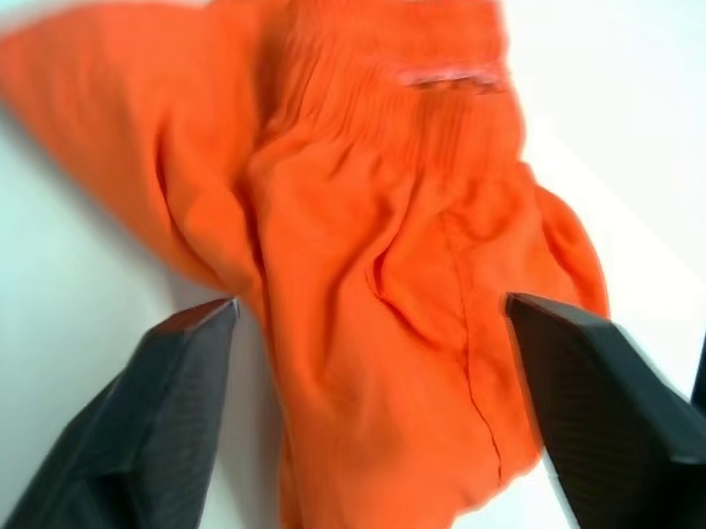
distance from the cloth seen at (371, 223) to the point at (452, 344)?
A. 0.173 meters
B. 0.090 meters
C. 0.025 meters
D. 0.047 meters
D
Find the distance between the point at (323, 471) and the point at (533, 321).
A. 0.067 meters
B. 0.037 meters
A
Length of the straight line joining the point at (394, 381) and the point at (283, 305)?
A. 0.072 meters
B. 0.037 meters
B
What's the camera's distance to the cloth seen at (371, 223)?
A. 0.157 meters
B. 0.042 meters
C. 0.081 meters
A
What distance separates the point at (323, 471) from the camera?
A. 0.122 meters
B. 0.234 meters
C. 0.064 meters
A
